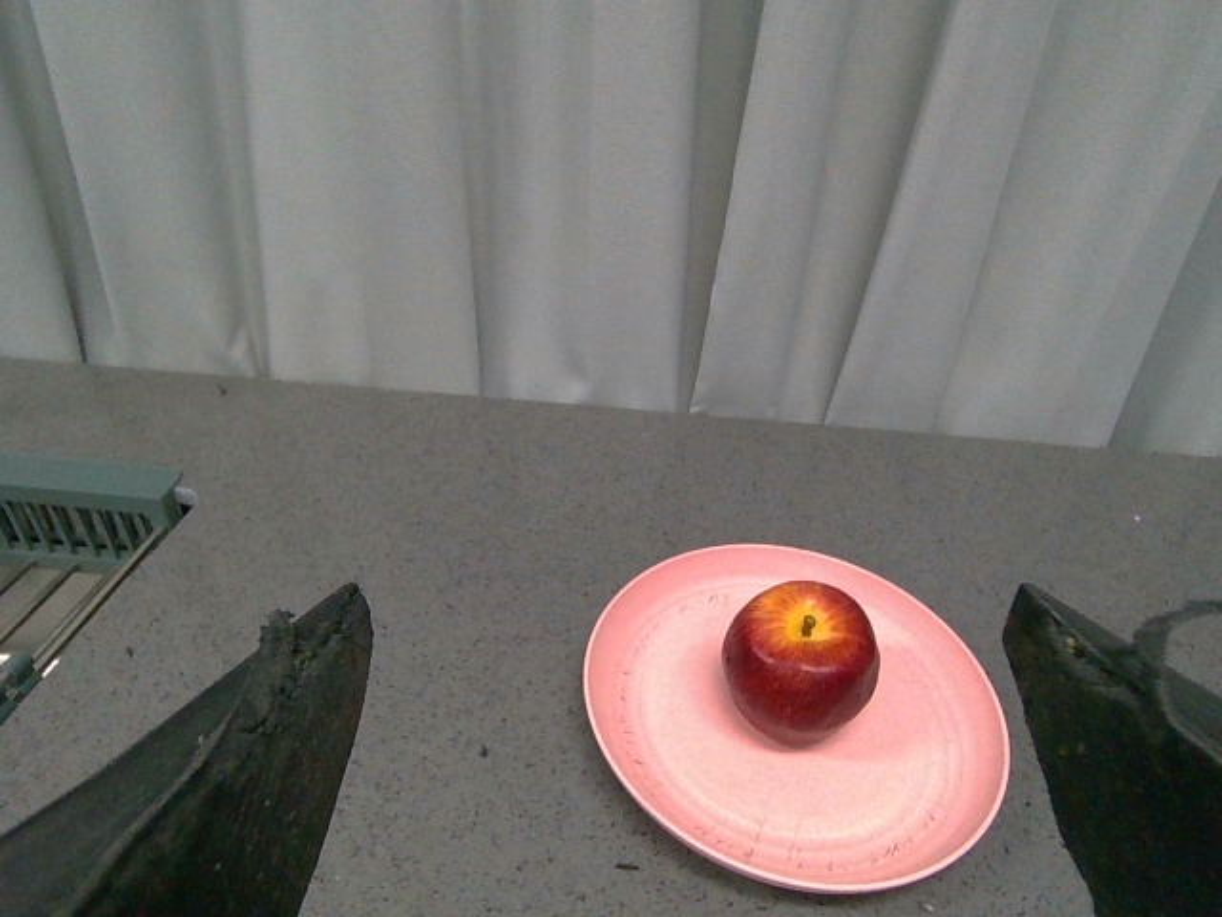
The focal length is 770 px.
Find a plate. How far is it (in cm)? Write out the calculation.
Pixel: (669, 709)
Edges: (597, 626), (997, 812)
Size in the image = sqrt((997 - 597)^2 + (812 - 626)^2) = 441 px
Real size ≈ 22.2 cm
Distance = focal length * real size / size in the image = 770 * 22.2 / 441 = 38.8 cm
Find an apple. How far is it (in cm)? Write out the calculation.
Pixel: (800, 660)
Edges: (735, 700), (868, 617)
Size in the image = sqrt((868 - 735)^2 + (700 - 617)^2) = 157 px
Real size ≈ 8.1 cm
Distance = focal length * real size / size in the image = 770 * 8.1 / 157 = 39.7 cm
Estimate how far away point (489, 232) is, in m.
0.656
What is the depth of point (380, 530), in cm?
55.7
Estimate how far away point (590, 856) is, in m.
0.359
